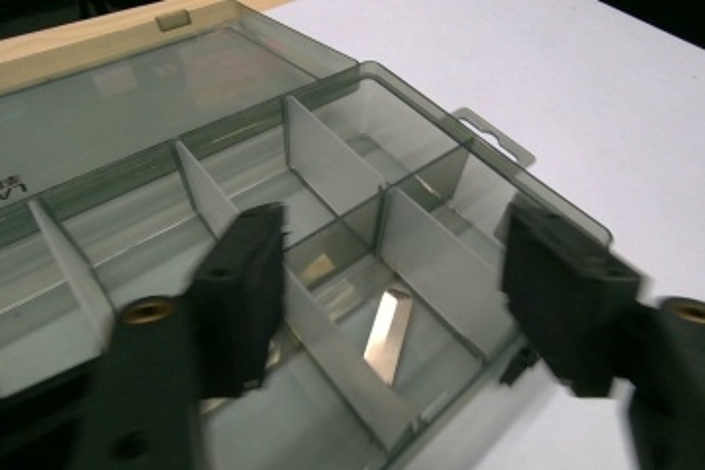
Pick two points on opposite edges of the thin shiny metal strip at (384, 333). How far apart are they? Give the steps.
Physical size ≈ 1.2 cm
Opposite edges: (372, 330), (403, 339)
Size in the image = sqrt((403 - 372)^2 + (339 - 330)^2) = 32 px
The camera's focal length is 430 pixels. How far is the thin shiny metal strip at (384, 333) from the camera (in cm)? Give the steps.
Depth = focal length * physical size / size in the image = 430 * 1.2 / 32 = 16.1 cm
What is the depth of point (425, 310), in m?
0.167
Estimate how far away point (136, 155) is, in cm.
14.8
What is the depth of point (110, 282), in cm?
16.2
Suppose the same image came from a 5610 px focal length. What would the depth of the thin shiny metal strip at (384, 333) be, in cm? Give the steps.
Depth = focal length * physical size / size in the image = 5610 * 1.2 / 32 = 210.4 cm
